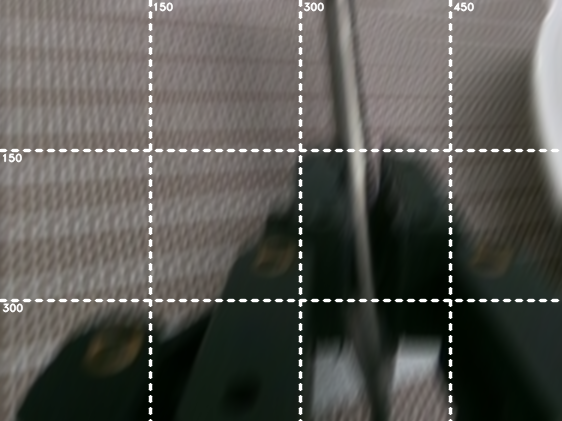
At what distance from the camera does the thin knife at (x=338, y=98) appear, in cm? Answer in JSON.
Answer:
{"answer_cm": 9.7}
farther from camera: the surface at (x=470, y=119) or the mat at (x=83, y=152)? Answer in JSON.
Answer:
{"answer": "surface at (x=470, y=119)"}
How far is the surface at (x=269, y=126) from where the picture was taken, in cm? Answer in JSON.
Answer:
{"answer_cm": 12.7}
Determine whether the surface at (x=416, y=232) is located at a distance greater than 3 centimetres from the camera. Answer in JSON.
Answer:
{"answer": true}
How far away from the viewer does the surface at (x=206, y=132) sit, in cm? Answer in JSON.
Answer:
{"answer_cm": 12.1}
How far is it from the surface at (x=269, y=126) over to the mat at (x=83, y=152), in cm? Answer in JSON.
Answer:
{"answer_cm": 4.6}
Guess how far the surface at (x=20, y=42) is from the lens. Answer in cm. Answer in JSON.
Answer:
{"answer_cm": 11.6}
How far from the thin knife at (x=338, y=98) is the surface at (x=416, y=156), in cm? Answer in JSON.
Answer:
{"answer_cm": 2.2}
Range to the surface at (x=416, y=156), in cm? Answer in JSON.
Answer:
{"answer_cm": 10.2}
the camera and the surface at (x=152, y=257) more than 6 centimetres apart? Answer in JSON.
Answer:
{"answer": true}
